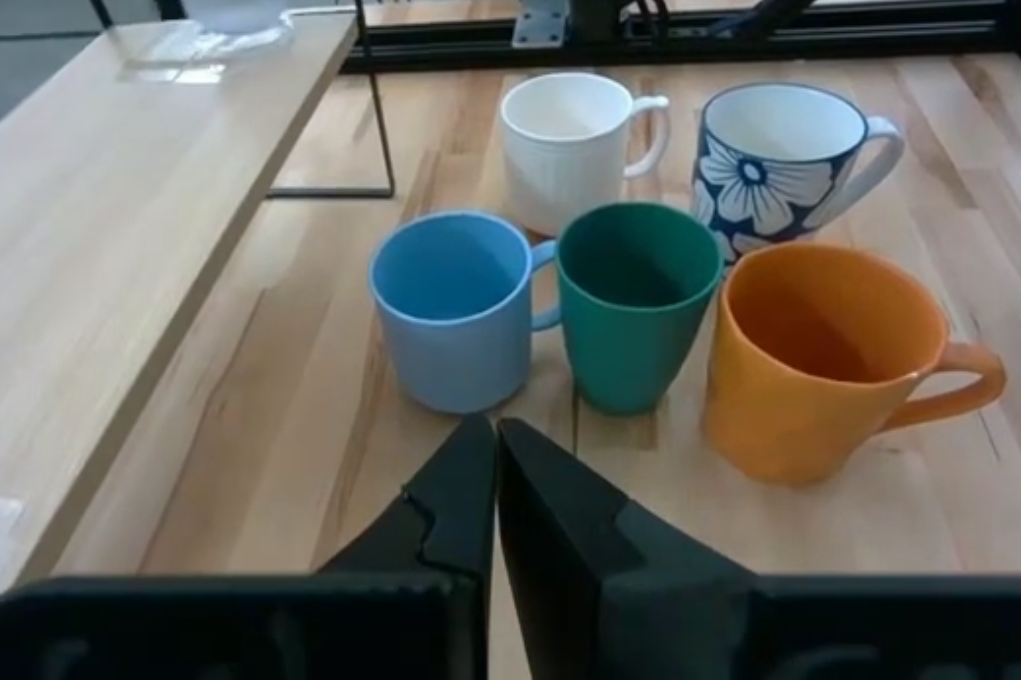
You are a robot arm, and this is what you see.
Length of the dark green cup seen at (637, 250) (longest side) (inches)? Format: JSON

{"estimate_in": 4.7}

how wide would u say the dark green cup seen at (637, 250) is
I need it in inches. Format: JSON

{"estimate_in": 2.8}

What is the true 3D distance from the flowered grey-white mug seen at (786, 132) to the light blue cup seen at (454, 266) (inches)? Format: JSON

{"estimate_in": 8.8}

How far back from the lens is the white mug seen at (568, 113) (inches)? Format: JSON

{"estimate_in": 19.6}

